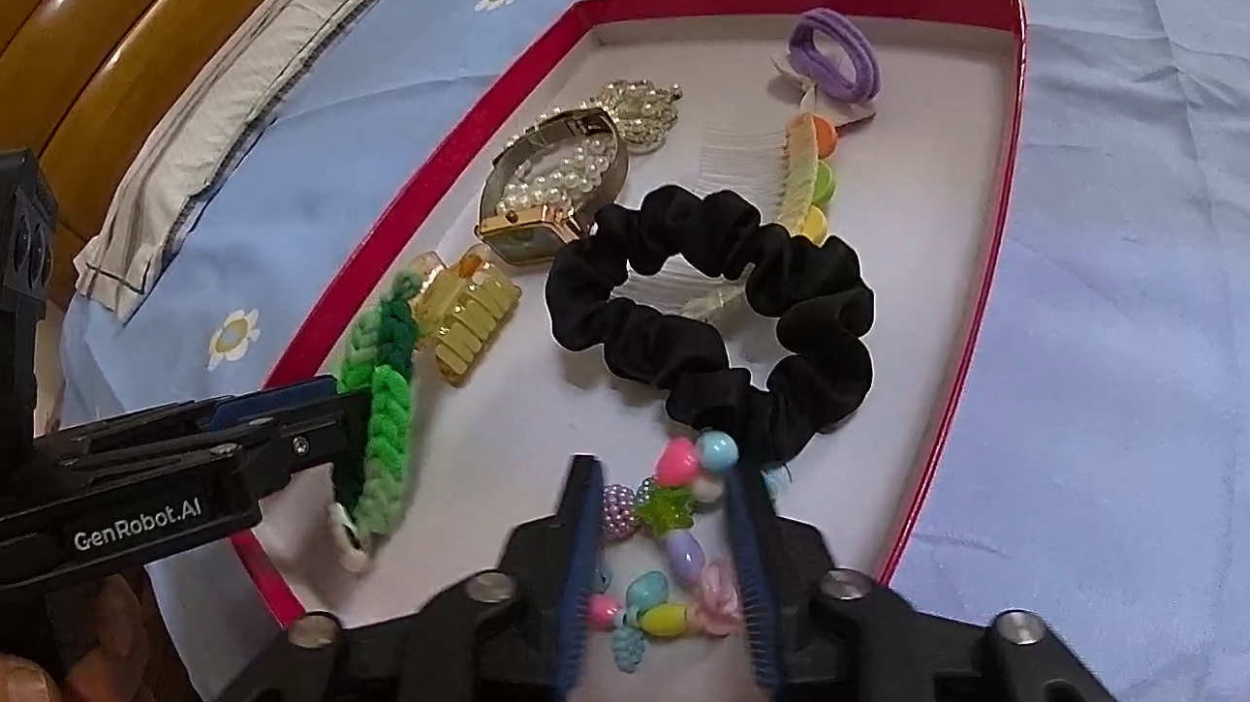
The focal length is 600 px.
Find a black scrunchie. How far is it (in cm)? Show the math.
Position in the image: (802, 282)
Edge pixels: (667, 409), (764, 225)
Size in pixels = √((764 − 667)² + (409 − 225)²) = 208 px
Actual size ≈ 5.0 cm
Distance from the camera = focal length × actual size / size in pixels = 600 × 5.0 / 208 = 14.4 cm
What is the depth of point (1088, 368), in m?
0.119
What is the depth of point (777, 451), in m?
0.131
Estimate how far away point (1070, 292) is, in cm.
13.0
